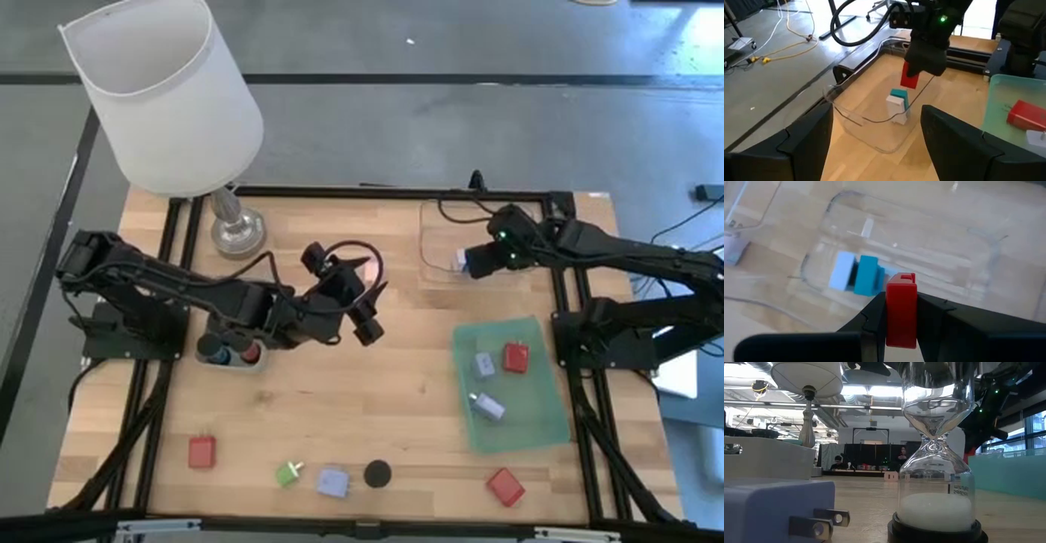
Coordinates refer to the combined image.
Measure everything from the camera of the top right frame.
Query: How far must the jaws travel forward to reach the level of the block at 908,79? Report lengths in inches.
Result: The block at 908,79 is 12 inches ahead.
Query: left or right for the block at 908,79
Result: I'd say right.
